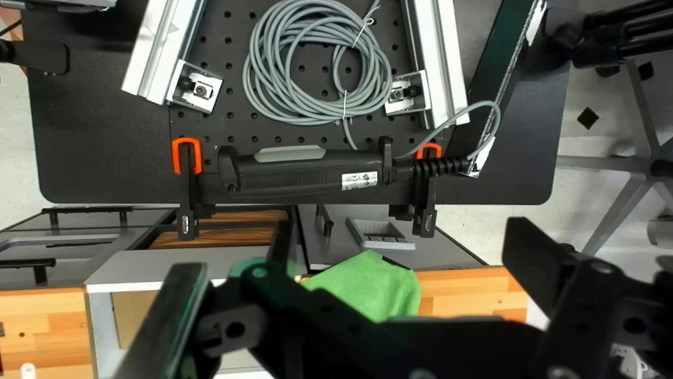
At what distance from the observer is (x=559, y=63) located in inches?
21.60

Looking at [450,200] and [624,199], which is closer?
[450,200]

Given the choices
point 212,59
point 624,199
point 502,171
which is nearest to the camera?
point 212,59

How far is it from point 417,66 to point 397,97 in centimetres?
4.5

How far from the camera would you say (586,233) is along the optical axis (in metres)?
1.480

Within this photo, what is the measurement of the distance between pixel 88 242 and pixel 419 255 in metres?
0.629

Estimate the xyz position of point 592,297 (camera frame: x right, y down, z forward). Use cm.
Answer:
(6.3, 2.6, 9.5)

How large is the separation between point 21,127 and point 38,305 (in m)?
0.719

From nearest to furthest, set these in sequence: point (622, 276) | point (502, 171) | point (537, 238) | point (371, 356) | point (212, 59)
point (371, 356), point (622, 276), point (537, 238), point (212, 59), point (502, 171)

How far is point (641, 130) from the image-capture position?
1.201 meters

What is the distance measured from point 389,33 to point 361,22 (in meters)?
0.048

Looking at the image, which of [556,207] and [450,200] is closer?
[450,200]

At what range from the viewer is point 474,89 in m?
0.533

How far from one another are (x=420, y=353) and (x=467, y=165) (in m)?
0.445

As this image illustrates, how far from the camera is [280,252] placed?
0.127 m

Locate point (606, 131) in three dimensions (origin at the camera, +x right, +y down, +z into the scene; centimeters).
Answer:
(95.8, -21.0, 137.2)

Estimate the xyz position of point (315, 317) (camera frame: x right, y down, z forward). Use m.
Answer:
(-0.005, 0.028, 0.087)

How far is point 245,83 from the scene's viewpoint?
0.469 metres

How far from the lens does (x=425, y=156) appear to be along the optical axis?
1.723 feet

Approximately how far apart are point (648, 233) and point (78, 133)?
1.814 metres

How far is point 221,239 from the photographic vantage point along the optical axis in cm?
79.2

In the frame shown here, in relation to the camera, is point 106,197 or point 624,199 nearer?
point 106,197

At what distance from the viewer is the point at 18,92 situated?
102.4 centimetres
